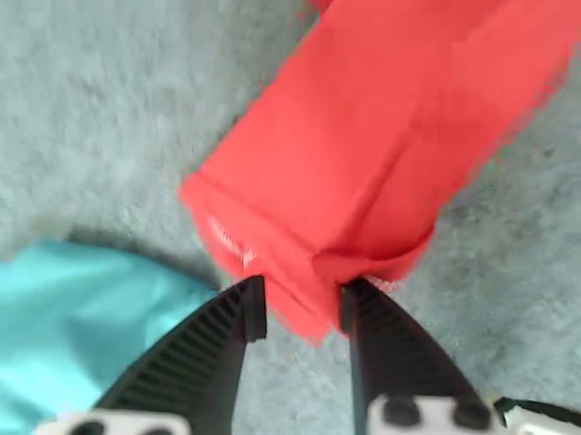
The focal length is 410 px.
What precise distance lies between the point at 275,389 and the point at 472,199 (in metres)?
0.17

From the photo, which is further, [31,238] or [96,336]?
[31,238]

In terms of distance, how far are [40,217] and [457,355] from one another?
269mm

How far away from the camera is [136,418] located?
0.07 m

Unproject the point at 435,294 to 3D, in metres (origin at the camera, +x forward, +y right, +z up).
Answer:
(0.241, 0.084, -0.045)

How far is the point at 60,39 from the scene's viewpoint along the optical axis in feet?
0.75

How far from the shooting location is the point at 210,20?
0.717 feet

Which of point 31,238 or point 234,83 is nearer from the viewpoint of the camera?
point 234,83

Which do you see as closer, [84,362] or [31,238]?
[84,362]

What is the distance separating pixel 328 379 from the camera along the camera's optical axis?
261 millimetres

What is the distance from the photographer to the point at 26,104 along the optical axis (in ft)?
0.79

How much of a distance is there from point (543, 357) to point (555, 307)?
3.2 centimetres

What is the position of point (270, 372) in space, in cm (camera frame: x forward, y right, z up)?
(26.5, -1.3, -10.0)

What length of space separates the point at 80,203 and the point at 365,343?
0.705ft

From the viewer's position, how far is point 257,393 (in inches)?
10.63

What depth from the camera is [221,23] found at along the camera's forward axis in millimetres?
218

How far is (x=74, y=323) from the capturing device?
0.717 feet
